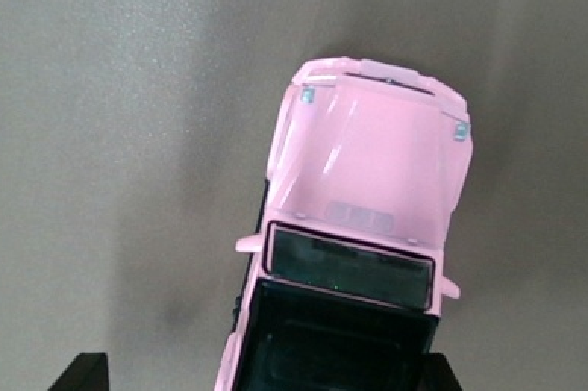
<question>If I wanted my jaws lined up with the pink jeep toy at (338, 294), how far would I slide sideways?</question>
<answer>Estimate: 0.020 m to the right.</answer>
